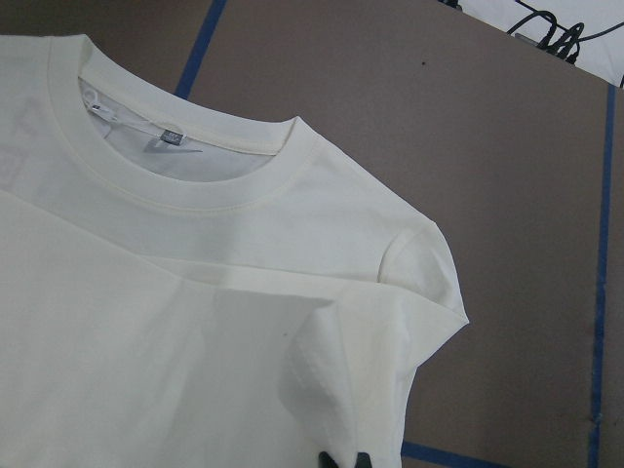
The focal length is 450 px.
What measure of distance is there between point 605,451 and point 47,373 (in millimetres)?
418

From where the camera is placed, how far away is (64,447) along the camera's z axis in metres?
0.26

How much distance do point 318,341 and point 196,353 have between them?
15.0 cm

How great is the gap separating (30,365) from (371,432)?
21.9cm

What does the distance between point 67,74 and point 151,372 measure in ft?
0.70

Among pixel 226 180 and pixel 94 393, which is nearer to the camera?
pixel 94 393

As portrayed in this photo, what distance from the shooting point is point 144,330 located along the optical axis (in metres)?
0.29

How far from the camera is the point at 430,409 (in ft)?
1.09

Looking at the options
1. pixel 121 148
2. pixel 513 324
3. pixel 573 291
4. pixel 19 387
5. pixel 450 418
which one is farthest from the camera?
pixel 573 291

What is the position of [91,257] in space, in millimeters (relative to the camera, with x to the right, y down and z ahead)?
(-142, 14, 292)

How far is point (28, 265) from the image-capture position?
0.28 meters

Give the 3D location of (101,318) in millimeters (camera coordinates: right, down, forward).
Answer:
(-131, 51, 283)

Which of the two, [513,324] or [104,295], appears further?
[513,324]

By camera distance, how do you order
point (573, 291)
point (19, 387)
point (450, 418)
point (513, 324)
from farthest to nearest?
point (573, 291)
point (513, 324)
point (450, 418)
point (19, 387)

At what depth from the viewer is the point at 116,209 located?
30.4 cm

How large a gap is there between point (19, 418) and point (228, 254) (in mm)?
154

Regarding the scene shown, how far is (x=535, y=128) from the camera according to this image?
0.43m

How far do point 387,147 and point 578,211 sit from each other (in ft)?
0.65

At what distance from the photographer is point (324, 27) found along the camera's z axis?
0.39m

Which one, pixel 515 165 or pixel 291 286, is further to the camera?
pixel 515 165

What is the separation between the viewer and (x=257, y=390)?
291 mm

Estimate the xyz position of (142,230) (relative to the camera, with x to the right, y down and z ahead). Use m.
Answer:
(-0.114, -0.004, 0.306)

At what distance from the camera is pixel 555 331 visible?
1.254 ft
